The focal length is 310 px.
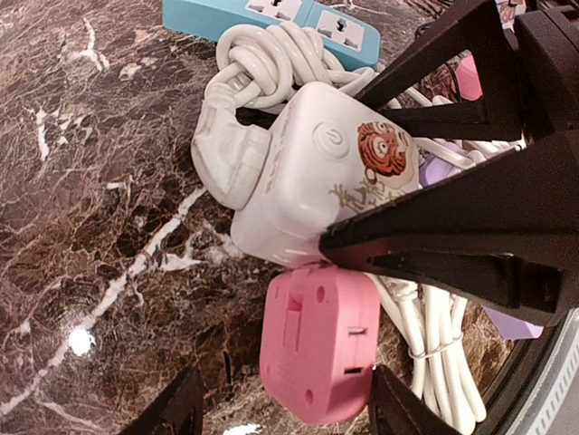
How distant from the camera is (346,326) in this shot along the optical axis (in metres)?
0.088

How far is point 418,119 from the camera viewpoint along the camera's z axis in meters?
0.118

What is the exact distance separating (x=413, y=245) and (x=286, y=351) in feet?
0.220

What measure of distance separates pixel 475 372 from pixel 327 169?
195 millimetres

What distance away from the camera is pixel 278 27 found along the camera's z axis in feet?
0.478

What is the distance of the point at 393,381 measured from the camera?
7.5 cm

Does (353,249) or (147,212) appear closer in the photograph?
(353,249)

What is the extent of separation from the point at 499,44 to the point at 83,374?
229 mm

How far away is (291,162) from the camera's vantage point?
0.091 m

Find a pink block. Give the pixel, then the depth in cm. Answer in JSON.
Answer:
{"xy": [321, 340], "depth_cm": 9.3}

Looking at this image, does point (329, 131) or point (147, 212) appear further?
point (147, 212)

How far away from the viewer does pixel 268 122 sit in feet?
0.608

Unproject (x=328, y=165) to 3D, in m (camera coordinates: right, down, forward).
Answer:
(0.015, -0.016, 0.094)

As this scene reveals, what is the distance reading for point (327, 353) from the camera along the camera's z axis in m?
0.088

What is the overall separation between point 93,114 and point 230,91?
0.091 metres

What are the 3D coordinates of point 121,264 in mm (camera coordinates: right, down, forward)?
(-81, 23, 143)

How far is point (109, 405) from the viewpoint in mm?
121

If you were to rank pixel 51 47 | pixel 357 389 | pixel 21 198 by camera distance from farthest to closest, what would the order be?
pixel 51 47 > pixel 21 198 > pixel 357 389
